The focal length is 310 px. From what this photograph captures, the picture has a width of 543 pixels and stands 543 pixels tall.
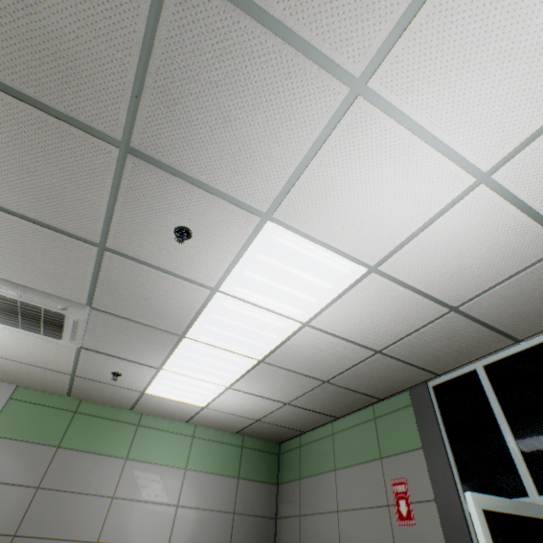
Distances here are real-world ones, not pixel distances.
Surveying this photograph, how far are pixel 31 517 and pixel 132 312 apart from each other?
3.50 metres

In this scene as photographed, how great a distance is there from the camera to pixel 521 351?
10.4ft

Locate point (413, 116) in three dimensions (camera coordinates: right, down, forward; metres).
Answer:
(0.78, -0.85, 1.62)

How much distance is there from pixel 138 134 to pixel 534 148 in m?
2.32

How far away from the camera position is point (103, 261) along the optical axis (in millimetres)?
2692

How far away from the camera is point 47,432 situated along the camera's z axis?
487 cm

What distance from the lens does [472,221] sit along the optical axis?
2097 millimetres

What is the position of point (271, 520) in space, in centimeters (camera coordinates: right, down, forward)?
(1, 442, 566)

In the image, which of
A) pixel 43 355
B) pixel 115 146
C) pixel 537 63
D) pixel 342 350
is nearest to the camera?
pixel 537 63

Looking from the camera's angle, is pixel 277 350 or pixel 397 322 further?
pixel 277 350

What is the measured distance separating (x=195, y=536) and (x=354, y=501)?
2626mm

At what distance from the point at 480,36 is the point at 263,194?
4.48 feet

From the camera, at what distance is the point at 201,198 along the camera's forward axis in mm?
2126

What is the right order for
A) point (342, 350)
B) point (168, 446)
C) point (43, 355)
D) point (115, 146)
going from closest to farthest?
point (115, 146) < point (342, 350) < point (43, 355) < point (168, 446)

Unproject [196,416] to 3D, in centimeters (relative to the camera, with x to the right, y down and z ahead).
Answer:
(-131, 253, 555)

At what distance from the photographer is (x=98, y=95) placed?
5.48ft

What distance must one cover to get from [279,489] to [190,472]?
1759 mm

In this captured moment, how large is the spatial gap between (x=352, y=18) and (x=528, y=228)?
184 centimetres

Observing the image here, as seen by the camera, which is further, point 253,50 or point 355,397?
point 355,397

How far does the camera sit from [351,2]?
129 centimetres

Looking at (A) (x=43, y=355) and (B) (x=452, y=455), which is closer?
(B) (x=452, y=455)

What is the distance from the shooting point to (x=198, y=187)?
207 cm

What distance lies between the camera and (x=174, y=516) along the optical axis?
5.04 m
